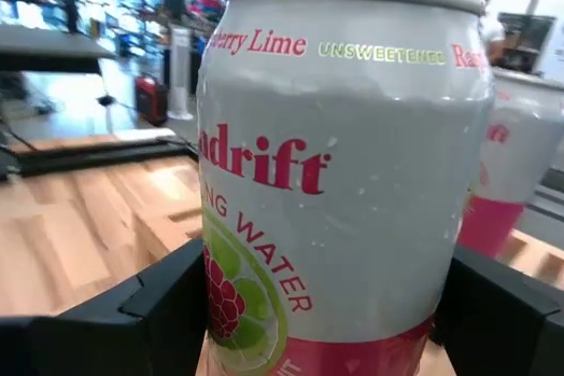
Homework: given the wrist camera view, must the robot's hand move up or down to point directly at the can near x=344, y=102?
up

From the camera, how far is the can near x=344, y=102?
6 cm

